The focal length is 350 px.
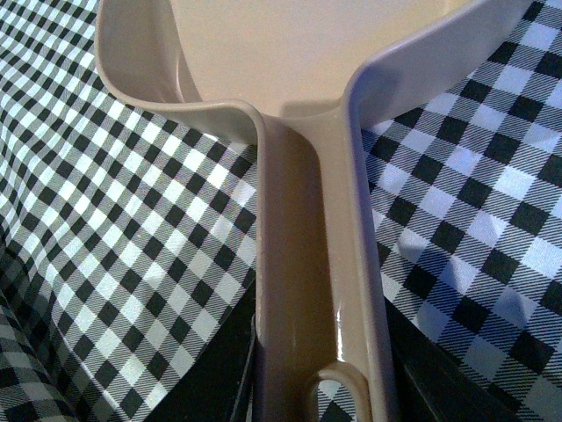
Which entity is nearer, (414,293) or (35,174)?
(414,293)

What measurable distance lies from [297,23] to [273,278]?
0.15 m

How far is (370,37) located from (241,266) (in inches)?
5.03

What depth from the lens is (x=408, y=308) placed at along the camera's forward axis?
0.14m

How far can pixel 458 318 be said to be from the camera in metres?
0.13

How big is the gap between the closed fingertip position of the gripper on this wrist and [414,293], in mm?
58

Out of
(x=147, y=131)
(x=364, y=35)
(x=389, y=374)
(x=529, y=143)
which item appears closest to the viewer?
(x=389, y=374)

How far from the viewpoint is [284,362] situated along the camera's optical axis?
8.0cm

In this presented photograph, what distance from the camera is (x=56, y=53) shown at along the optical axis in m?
0.29

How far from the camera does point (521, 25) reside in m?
0.15

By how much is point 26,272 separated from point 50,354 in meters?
0.06

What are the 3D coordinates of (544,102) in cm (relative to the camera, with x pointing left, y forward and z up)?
(-10.7, 14.0, 4.5)

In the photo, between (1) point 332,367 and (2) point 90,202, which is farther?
(2) point 90,202

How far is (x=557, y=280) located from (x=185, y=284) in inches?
6.20

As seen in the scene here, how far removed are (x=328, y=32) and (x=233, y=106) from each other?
10.4 centimetres

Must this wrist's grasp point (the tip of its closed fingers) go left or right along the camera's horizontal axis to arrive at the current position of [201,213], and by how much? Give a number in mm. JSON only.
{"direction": "left", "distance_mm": 51}

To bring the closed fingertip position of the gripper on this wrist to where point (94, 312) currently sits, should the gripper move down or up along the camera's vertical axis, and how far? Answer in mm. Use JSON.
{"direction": "down", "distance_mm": 32}

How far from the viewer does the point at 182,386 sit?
6.5cm

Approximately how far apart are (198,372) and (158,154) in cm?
17.1

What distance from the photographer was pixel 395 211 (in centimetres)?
15.0

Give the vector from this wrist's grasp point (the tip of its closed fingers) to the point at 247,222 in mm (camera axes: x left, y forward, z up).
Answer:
(25, 74, 18)

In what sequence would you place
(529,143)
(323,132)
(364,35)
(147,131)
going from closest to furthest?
(323,132), (529,143), (364,35), (147,131)

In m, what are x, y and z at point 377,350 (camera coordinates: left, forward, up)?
(-0.020, 0.071, -0.028)

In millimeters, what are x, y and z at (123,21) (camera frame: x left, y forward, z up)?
(85, 188, 105)

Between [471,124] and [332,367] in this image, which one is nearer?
[332,367]

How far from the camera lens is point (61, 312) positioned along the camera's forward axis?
0.658ft

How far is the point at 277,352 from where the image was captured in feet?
0.26
